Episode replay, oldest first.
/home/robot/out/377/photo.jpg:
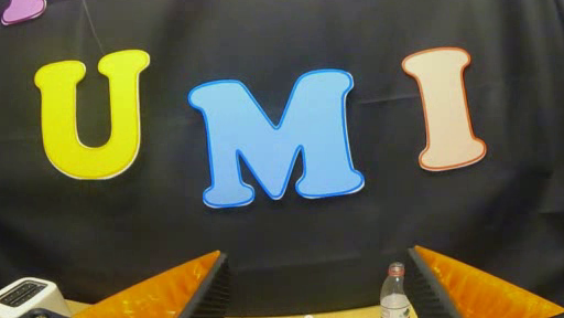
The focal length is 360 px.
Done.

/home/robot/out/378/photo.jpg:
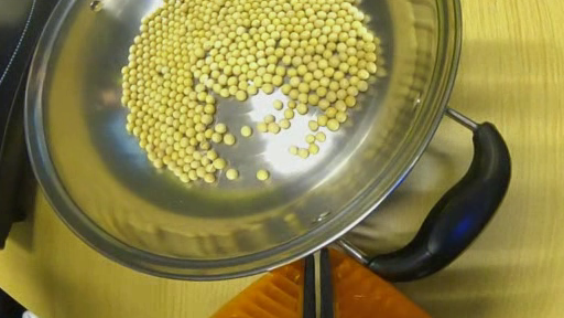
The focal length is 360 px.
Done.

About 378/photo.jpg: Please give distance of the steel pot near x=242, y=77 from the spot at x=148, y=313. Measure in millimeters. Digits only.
211

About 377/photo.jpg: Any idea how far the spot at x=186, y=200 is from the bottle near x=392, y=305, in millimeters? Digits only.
491

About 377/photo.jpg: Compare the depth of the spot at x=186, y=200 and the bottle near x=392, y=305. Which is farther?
spot at x=186, y=200

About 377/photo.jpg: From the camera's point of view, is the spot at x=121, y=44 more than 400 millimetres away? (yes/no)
Yes

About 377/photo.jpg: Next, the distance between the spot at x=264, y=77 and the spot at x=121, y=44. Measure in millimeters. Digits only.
351

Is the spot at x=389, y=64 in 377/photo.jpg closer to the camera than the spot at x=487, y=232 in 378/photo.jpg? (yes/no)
No

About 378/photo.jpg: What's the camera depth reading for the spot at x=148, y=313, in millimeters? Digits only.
238

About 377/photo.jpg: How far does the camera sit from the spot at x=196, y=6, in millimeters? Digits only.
706

